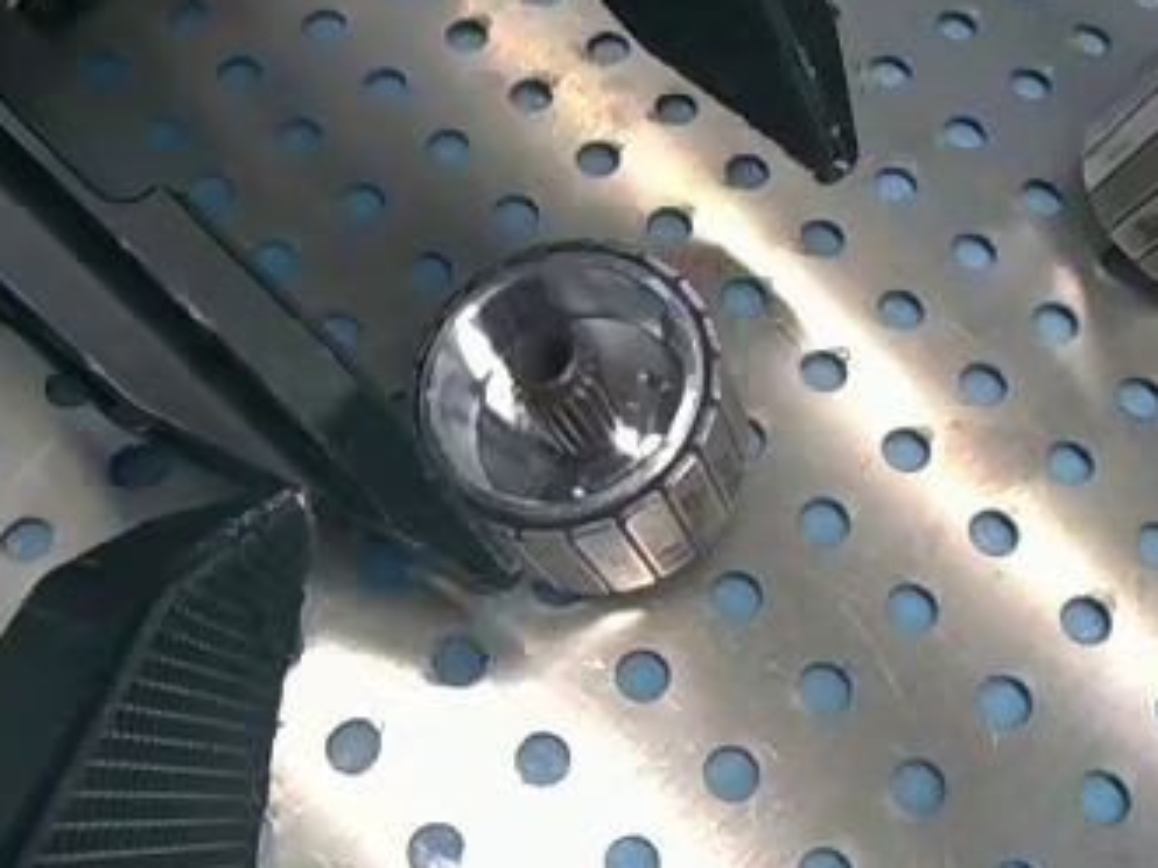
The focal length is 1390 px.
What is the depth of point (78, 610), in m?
0.077
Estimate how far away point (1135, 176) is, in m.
0.199
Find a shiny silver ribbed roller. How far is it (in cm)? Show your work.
Position in the image: (579, 407)
Opposite edges: (507, 265), (662, 575)
Apparent span = sqrt((662 - 507)^2 + (575 - 265)^2) = 347 px
True span ≈ 4.2 cm
Distance from the camera = focal length * true span / apparent span = 1390 * 4.2 / 347 = 16.8 cm
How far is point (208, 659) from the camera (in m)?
0.084
